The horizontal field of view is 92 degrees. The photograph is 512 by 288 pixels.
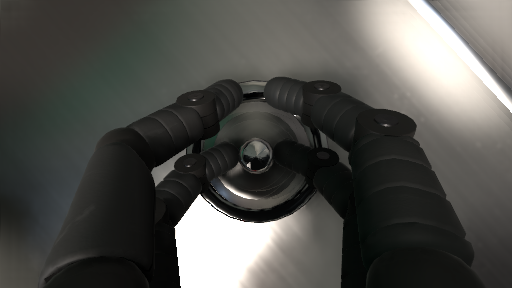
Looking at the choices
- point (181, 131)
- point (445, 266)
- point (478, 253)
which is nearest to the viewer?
point (445, 266)

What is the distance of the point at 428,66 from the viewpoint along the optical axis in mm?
160

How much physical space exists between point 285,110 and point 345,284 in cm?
7.3

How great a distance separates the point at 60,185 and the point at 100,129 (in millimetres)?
44

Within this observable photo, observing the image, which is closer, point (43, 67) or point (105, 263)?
point (105, 263)

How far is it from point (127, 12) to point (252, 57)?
0.087 meters

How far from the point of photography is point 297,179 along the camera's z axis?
0.153 m

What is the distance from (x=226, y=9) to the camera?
16.2 centimetres

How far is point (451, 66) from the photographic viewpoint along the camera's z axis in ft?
0.523

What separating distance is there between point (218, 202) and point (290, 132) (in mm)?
63

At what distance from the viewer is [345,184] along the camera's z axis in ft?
0.357

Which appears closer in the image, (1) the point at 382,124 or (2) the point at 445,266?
(2) the point at 445,266

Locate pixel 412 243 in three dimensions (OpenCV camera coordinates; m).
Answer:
(0.028, 0.018, 0.045)

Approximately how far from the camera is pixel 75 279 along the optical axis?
0.042m

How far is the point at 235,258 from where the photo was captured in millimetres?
159

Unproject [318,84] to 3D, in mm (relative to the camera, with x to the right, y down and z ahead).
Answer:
(27, -25, 107)

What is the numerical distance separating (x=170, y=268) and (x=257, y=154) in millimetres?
68

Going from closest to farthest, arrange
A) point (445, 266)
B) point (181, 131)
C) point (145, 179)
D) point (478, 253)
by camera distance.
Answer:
1. point (445, 266)
2. point (145, 179)
3. point (181, 131)
4. point (478, 253)

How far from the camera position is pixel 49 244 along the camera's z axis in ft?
0.528

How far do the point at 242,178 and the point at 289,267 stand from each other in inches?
2.55

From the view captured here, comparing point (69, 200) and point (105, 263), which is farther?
point (69, 200)

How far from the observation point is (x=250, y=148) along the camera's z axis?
0.439ft

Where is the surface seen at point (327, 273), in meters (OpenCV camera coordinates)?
(0.045, 0.082, 0.158)
